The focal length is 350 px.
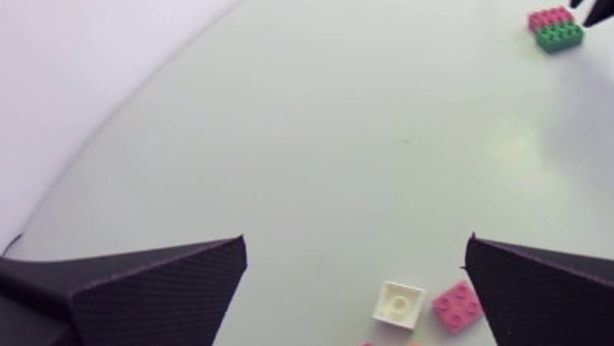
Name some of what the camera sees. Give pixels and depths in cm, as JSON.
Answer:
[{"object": "large green brick", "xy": [558, 36], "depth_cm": 32.3}]

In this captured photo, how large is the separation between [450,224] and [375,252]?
7.0 centimetres

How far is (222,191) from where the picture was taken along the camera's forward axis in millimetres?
408

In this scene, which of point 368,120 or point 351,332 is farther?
point 368,120

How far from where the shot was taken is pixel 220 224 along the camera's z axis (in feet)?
1.251

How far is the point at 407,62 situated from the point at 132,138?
46.1cm

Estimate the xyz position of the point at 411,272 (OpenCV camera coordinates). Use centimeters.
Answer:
(8.5, 8.4, 27.6)

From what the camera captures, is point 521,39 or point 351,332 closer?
point 351,332

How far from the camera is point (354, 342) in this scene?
263mm

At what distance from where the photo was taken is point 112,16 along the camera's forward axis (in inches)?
21.52

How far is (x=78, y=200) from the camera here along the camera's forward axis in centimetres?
53.3

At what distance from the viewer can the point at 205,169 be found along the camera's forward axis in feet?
1.443

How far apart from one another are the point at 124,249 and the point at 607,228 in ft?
1.778

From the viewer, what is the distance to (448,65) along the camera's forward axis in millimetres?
385

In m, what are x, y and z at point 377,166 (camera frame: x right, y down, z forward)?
(0.070, -0.006, 0.346)

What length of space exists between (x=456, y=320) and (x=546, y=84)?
277 mm

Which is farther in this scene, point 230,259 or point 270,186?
point 270,186

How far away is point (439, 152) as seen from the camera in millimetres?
328
